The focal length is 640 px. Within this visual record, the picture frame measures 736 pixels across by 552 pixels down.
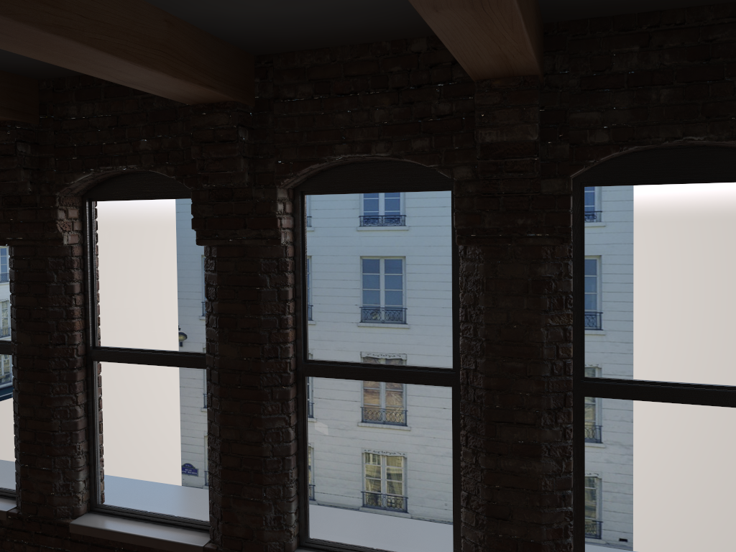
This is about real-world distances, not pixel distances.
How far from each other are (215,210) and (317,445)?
4.63 feet

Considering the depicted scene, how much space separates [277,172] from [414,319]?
3.45 feet

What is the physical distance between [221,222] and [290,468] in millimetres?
1394

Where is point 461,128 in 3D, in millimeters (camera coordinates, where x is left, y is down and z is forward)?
(-439, -558, 3001)

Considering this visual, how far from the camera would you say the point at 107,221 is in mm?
3985

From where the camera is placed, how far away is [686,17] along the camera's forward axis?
2.67 metres

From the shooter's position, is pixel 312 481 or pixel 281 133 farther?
pixel 312 481

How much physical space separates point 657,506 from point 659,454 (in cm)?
25

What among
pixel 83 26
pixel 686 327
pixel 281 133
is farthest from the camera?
pixel 281 133

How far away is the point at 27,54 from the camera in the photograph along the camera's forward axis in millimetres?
2300

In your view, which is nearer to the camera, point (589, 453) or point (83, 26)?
point (83, 26)

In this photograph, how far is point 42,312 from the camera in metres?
3.93

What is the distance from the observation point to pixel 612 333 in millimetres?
3036

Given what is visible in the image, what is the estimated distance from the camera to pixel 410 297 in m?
3.36

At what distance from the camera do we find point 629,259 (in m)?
3.00

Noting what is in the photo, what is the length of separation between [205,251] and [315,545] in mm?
1755

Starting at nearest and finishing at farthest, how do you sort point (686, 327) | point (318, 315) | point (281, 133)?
point (686, 327), point (281, 133), point (318, 315)

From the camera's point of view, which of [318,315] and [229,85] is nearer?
[229,85]

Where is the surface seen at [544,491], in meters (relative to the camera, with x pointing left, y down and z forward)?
(-0.83, 1.15, 2.99)

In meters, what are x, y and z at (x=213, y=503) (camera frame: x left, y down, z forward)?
(0.89, 1.47, 3.64)

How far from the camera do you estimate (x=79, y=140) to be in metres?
3.74

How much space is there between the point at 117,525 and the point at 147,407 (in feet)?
2.40

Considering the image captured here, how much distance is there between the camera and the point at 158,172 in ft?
11.7
